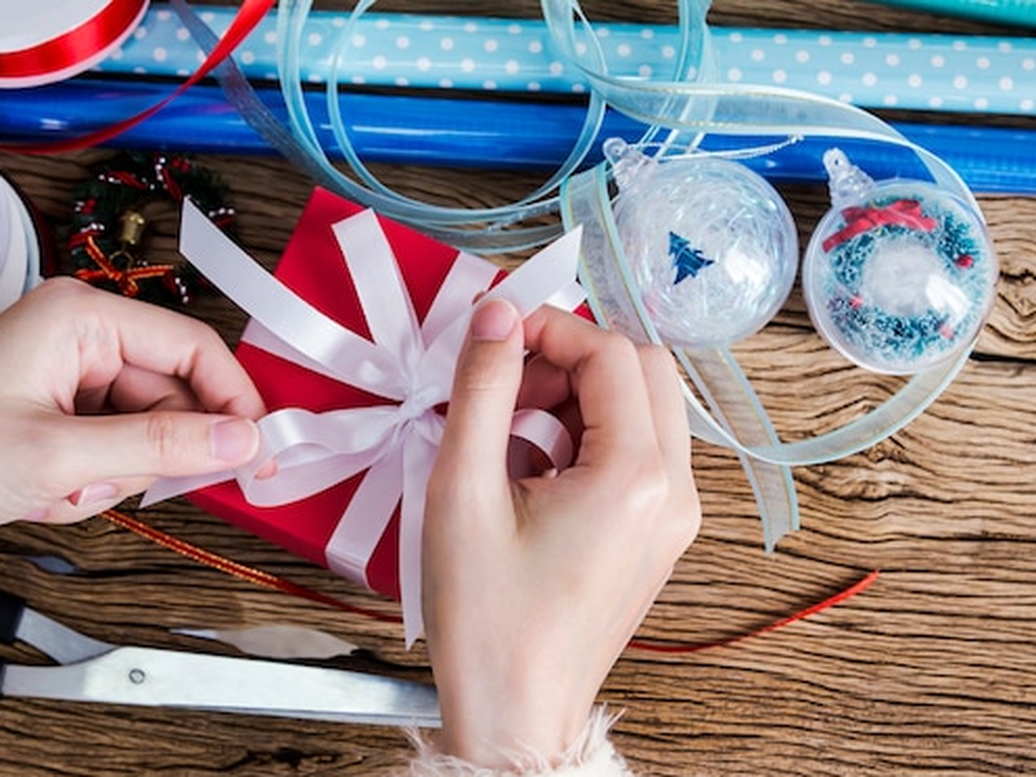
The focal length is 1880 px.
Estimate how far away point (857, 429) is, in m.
0.695
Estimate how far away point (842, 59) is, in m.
0.705
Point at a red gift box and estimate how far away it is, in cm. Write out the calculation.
Pixel: (345, 399)
Opposite edges: (303, 554), (408, 228)
Span in the image = √((408 − 303)² + (554 − 228)²) = 342 px
Actual span ≈ 11.8 cm
Depth = focal length × actual span / span in the image = 1880 × 11.8 / 342 = 64.9 cm
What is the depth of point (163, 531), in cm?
69.7
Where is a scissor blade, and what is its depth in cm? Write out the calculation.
Pixel: (228, 686)
Opposite edges: (7, 673), (437, 702)
Span in the image = √((437 − 7)² + (702 − 673)²) = 431 px
Actual span ≈ 15.3 cm
Depth = focal length × actual span / span in the image = 1880 × 15.3 / 431 = 66.7 cm
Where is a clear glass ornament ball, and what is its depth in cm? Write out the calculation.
Pixel: (901, 276)
Opposite edges: (815, 324), (986, 230)
Span in the image = √((986 − 815)² + (324 − 230)²) = 195 px
Actual span ≈ 7.0 cm
Depth = focal length × actual span / span in the image = 1880 × 7.0 / 195 = 67.5 cm
